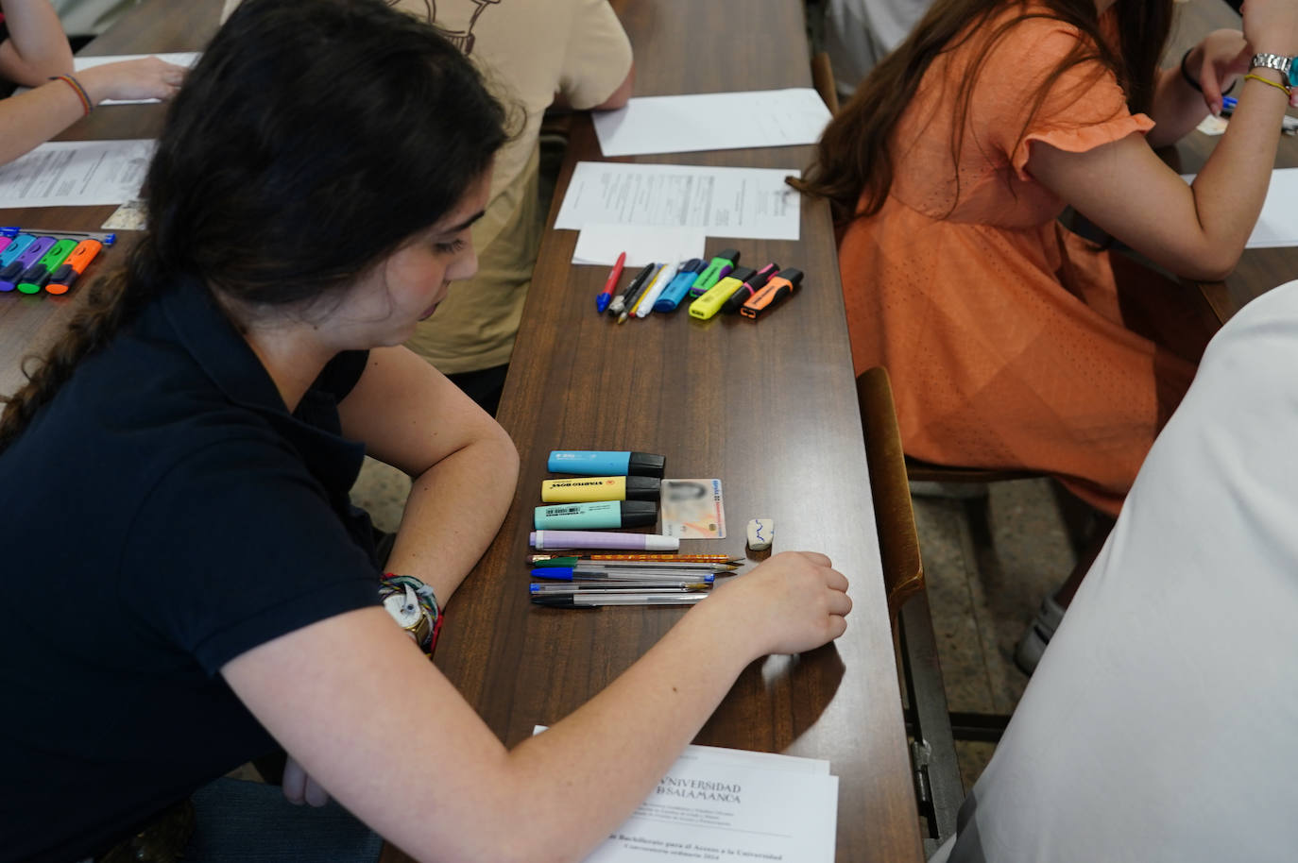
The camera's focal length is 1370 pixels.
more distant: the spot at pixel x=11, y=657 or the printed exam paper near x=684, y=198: the printed exam paper near x=684, y=198
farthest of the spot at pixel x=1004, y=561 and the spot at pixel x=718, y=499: the spot at pixel x=1004, y=561
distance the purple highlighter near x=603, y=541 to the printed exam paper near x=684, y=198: 63 centimeters
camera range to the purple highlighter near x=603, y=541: 120 centimeters
